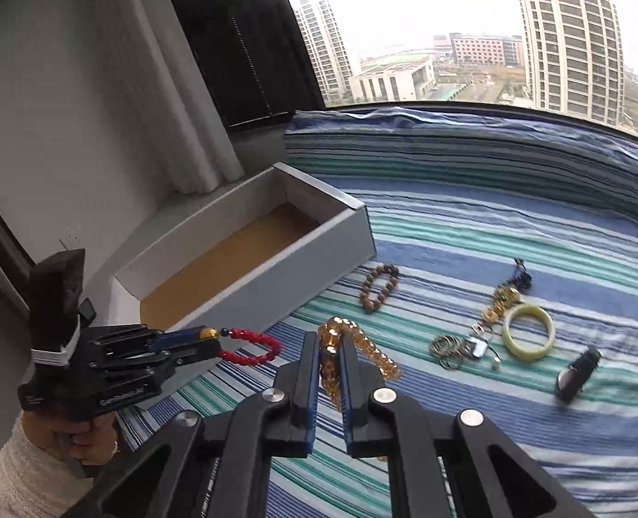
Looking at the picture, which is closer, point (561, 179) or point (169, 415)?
point (169, 415)

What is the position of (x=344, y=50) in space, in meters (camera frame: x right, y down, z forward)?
(0.067, -0.593, 0.639)

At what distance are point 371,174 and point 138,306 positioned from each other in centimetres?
64.4

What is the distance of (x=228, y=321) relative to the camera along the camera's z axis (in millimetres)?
374

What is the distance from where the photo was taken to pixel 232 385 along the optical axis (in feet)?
1.183

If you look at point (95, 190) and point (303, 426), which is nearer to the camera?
point (303, 426)

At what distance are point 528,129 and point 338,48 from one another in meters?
0.550

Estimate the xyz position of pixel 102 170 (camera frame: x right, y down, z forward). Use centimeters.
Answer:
(-82.1, -33.6, 79.7)

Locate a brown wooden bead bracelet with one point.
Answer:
[378,286]

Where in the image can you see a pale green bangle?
[528,332]

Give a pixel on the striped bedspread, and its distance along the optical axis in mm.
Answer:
[492, 232], 417 mm

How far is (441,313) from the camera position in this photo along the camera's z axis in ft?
1.146

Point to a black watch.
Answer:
(577, 372)

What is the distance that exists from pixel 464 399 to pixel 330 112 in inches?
28.74

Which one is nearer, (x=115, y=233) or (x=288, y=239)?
(x=288, y=239)

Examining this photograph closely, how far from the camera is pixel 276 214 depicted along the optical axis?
2.120 feet

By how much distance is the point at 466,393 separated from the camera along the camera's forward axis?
26.3 centimetres

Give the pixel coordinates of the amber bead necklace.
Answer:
(368, 351)

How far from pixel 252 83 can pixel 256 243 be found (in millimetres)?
645

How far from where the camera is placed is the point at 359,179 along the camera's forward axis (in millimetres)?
672

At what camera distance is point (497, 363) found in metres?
0.268

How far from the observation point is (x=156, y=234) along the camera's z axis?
0.857 metres
